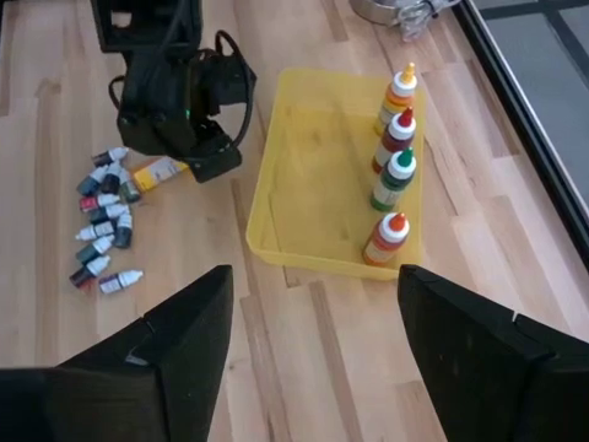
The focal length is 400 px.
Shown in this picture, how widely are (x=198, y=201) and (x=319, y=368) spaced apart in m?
0.250

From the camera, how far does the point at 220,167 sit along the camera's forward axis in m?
0.425

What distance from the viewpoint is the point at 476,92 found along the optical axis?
23.07 inches

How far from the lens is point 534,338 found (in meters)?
0.069

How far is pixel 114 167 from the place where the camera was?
51.0 centimetres

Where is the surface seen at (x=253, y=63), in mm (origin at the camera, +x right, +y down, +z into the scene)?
(-62, -239, 599)

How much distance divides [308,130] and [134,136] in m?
0.277

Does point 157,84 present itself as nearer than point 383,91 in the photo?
Yes

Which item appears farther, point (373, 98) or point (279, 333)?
point (373, 98)

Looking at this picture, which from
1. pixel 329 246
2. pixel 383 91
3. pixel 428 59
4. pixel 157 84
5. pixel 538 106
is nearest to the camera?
pixel 157 84

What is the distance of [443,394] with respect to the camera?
8.8 centimetres

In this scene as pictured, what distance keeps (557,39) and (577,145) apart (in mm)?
561

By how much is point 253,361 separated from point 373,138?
33.1cm

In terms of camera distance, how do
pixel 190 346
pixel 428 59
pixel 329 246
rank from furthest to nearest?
pixel 428 59, pixel 329 246, pixel 190 346

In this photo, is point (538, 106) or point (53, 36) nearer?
point (53, 36)

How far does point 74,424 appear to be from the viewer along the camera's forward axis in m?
0.037

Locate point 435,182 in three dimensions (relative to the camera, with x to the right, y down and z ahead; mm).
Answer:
(185, -51, 528)

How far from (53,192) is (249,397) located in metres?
0.359

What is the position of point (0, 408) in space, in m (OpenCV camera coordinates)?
(-0.026, 0.017, 0.035)

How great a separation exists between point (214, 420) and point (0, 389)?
0.430 meters

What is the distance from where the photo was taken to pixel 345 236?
0.496 meters

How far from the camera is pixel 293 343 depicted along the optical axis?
0.446 metres

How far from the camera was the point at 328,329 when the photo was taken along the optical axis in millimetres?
453
